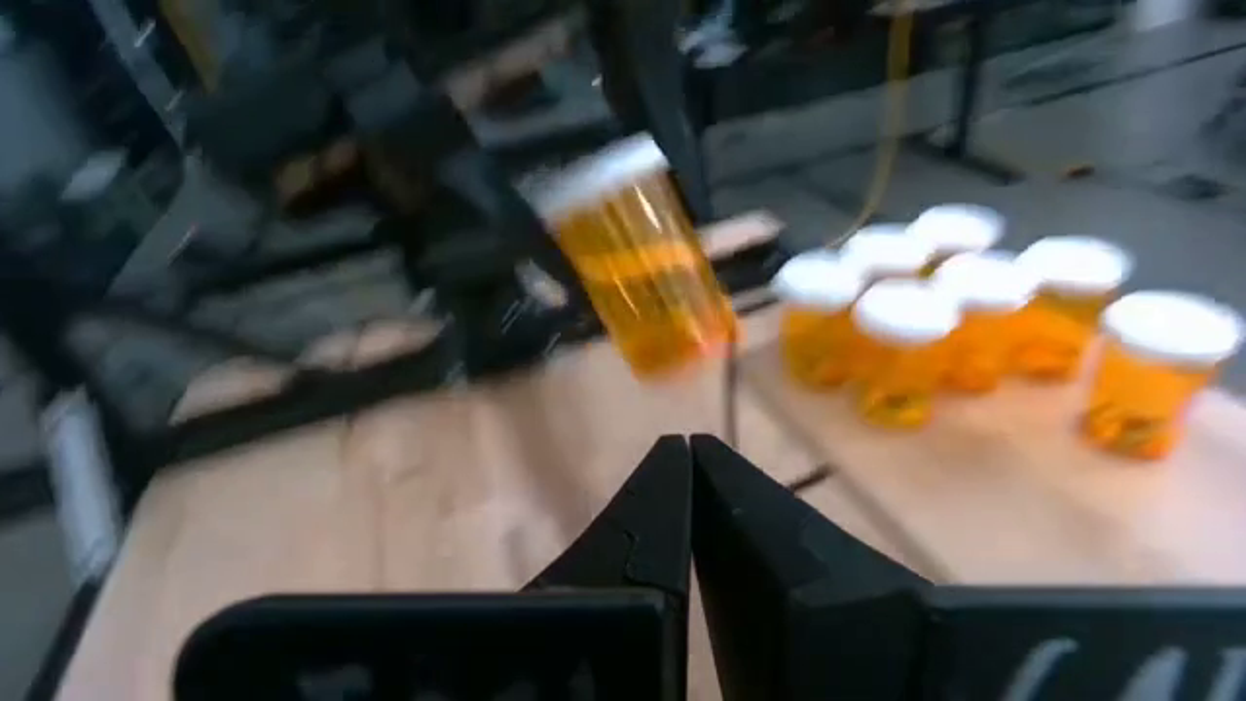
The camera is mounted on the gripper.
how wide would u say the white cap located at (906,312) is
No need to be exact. Width-wise, the white cap located at (906,312) comes in at 0.05 metres.
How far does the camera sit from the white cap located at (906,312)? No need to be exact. The z-distance from the camera to the white cap located at (906,312) is 0.30 metres.
